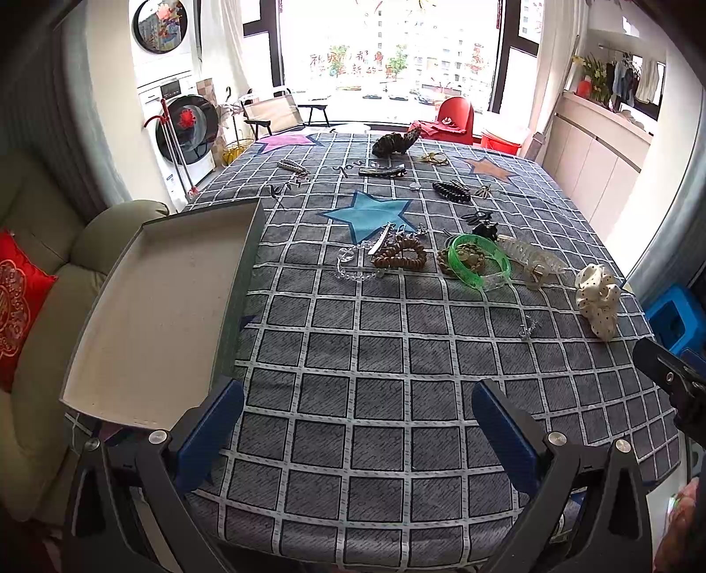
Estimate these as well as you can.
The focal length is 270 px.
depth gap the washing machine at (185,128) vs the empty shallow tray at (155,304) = 0.98 meters
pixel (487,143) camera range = 1.57 meters
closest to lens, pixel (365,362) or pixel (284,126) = pixel (365,362)
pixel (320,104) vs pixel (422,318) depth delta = 1.20 meters
